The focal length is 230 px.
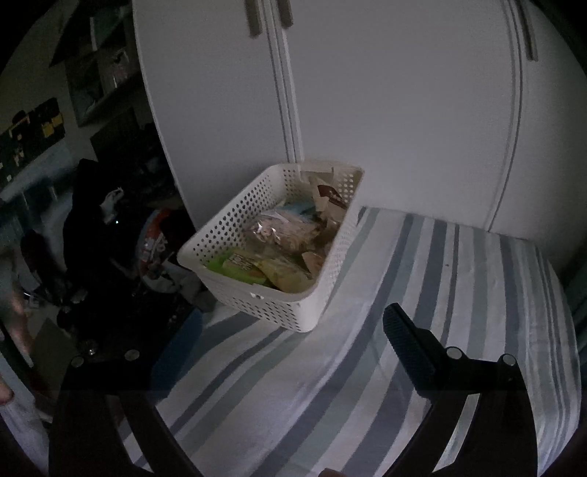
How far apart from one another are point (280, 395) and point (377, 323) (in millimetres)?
157

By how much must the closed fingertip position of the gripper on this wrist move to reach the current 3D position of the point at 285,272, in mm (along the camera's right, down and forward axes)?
(-11, 0, 136)

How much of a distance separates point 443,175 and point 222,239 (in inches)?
16.84

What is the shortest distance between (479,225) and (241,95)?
60.2 cm

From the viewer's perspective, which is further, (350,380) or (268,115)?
(268,115)

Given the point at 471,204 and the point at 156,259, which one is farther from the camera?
the point at 156,259

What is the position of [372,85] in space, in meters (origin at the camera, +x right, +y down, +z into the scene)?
(0.137, -0.273, 0.309)

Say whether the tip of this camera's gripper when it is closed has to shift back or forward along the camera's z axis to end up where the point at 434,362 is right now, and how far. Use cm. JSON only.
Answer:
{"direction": "back", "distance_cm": 7.0}

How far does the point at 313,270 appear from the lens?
0.951 ft

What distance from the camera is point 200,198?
711 mm

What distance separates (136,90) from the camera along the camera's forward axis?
79.4 cm

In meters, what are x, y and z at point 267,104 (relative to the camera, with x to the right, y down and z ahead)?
(-0.056, -0.287, 0.409)

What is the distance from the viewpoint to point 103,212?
104.5 centimetres

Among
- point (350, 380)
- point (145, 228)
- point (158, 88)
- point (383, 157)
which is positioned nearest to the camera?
point (350, 380)

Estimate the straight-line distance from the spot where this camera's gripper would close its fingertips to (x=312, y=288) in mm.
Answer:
86

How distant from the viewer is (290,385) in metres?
0.219

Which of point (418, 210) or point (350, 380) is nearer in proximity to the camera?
point (350, 380)

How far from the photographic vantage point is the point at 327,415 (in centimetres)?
18.8

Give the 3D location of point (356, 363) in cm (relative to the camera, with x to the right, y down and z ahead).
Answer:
(7.5, 14.8, 23.9)

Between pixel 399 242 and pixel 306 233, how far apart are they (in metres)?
0.189

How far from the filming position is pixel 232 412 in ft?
0.628

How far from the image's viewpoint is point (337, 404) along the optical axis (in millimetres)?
198

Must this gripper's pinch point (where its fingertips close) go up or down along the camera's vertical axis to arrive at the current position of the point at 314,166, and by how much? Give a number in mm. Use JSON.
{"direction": "up", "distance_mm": 185}

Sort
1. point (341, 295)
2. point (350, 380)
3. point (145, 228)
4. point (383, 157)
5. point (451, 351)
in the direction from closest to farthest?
point (451, 351) < point (350, 380) < point (341, 295) < point (383, 157) < point (145, 228)

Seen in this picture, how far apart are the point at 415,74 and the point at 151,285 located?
135.4 cm

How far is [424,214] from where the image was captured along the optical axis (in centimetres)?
43.2

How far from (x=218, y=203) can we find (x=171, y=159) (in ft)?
0.745
